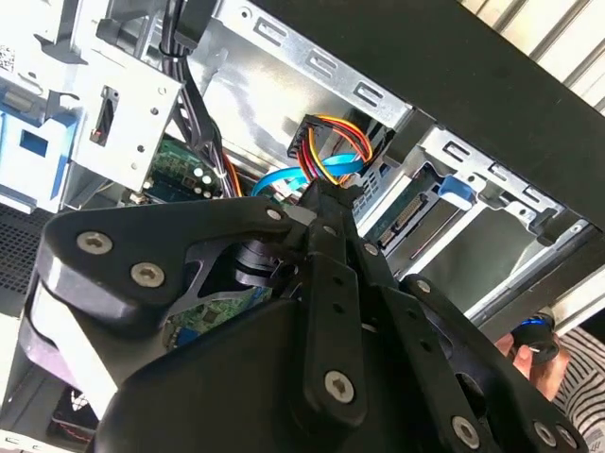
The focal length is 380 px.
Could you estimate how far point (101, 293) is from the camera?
65 mm
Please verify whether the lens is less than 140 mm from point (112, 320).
yes
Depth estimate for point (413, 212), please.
199 mm
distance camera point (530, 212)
189 mm
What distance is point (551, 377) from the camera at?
446 mm
